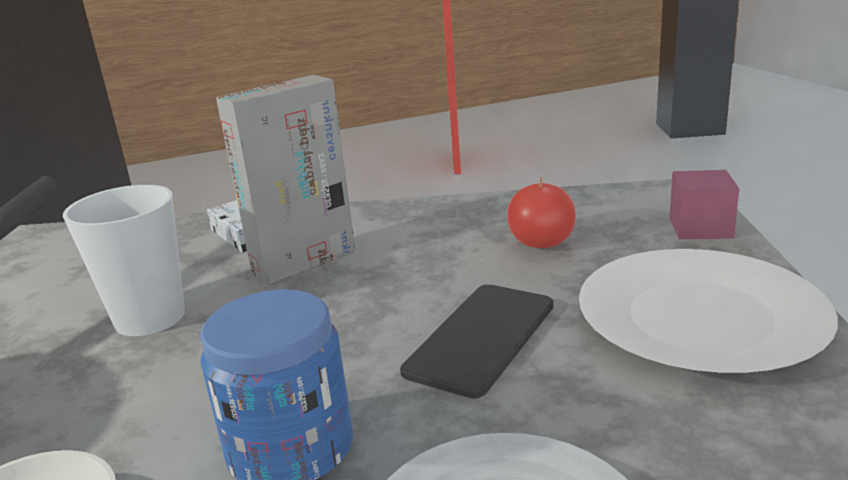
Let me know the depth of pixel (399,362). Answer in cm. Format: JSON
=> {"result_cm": 58.7}
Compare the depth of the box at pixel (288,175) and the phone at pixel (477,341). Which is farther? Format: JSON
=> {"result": "box"}
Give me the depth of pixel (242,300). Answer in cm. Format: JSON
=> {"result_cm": 48.5}
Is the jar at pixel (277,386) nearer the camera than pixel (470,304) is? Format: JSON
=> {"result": true}
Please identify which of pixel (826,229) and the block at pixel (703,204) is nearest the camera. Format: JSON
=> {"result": "block at pixel (703,204)"}
